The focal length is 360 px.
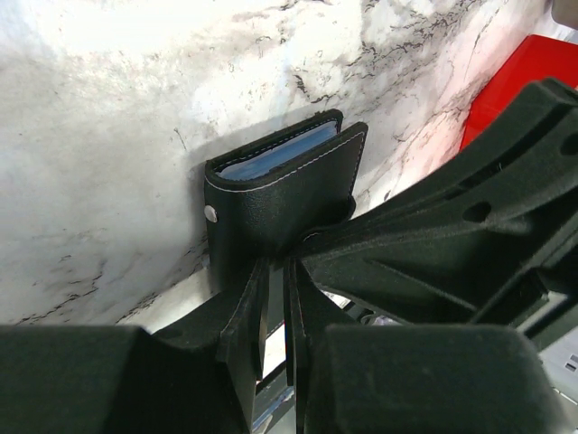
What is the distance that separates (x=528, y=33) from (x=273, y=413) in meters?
0.450

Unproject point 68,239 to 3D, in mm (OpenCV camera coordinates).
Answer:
(-60, 5, 94)

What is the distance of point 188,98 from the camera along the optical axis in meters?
0.099

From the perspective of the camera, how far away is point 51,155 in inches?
3.15

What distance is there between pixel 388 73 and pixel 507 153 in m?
0.075

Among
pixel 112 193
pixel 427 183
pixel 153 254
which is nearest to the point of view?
pixel 112 193

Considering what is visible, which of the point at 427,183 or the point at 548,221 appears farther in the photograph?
the point at 427,183

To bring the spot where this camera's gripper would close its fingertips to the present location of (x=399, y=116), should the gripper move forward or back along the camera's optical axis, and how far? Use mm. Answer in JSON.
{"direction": "forward", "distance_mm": 64}

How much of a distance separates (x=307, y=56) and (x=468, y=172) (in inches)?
2.92

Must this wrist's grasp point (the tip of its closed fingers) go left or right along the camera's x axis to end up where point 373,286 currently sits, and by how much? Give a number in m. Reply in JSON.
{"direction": "right", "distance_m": 0.043}

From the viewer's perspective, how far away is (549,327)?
126mm

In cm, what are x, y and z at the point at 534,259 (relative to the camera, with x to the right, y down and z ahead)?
(8.3, 1.3, 12.0)

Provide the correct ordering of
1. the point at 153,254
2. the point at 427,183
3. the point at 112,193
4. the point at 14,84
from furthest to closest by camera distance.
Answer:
the point at 427,183
the point at 153,254
the point at 112,193
the point at 14,84

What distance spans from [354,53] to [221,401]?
13.5cm

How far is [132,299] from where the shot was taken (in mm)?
125

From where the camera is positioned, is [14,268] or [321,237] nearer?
[14,268]

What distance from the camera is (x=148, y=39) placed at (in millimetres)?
82

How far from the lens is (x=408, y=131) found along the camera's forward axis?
236 mm

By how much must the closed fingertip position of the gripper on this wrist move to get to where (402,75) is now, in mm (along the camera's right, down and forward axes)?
(65, -96, 38)

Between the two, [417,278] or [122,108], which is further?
[417,278]

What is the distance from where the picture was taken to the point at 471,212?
125 mm

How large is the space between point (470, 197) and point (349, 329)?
0.110 metres

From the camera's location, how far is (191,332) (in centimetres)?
7.2

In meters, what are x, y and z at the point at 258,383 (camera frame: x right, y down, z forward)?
(-0.028, 0.138, 0.299)

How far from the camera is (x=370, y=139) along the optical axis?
0.199m

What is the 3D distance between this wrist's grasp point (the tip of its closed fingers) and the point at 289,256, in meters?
0.008
